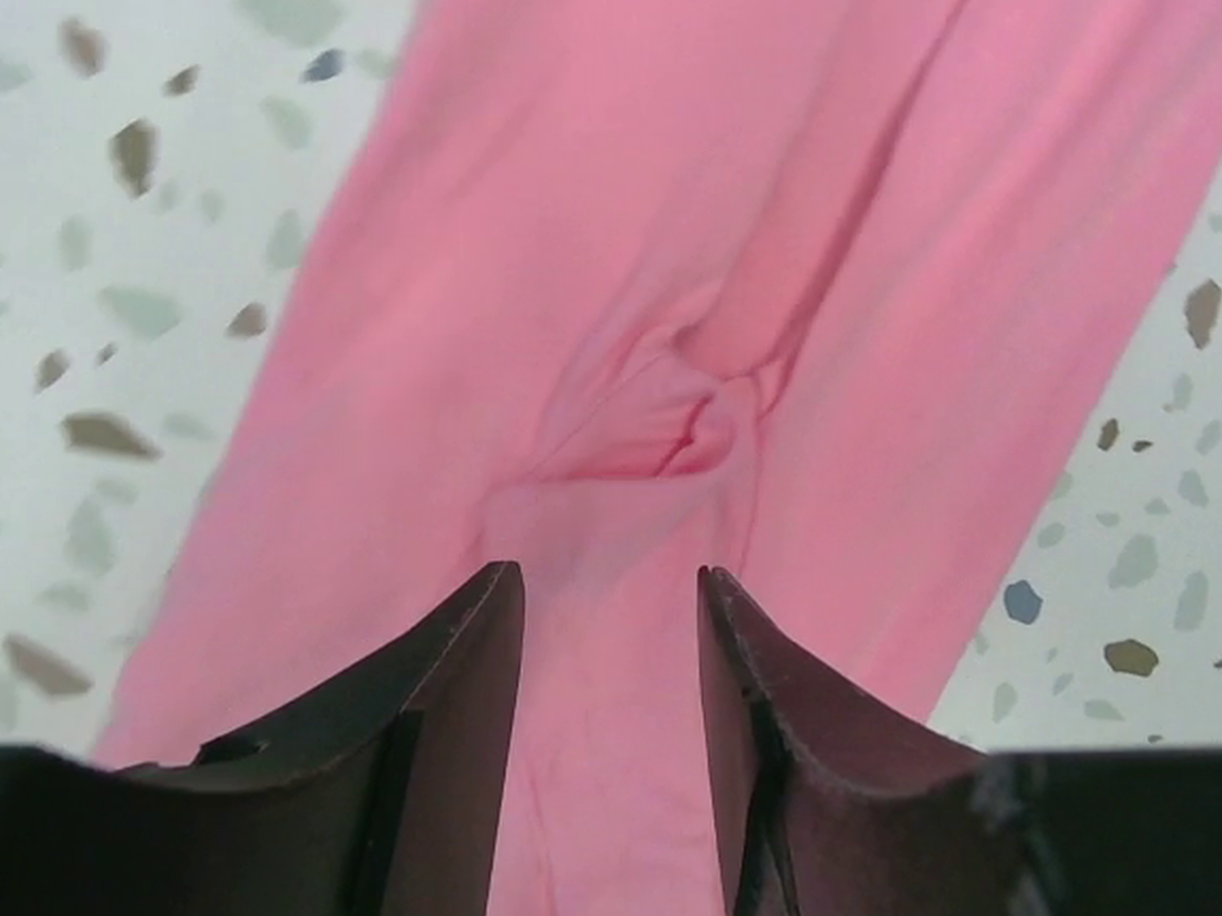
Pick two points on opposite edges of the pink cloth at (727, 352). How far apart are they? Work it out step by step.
Physical size ≈ 22.9 cm
Endpoints: (351, 174), (1040, 501)
Size in pixels = √((1040 - 351)² + (501 - 174)²) = 763 px
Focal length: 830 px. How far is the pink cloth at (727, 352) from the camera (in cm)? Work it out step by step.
Depth = focal length · physical size / size in pixels = 830 · 22.9 / 763 = 24.9 cm
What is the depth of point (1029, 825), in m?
0.03
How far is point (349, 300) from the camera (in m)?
0.23
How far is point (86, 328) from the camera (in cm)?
22.8
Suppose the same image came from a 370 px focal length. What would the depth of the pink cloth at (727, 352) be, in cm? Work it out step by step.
Depth = focal length · physical size / size in pixels = 370 · 22.9 / 763 = 11.1 cm
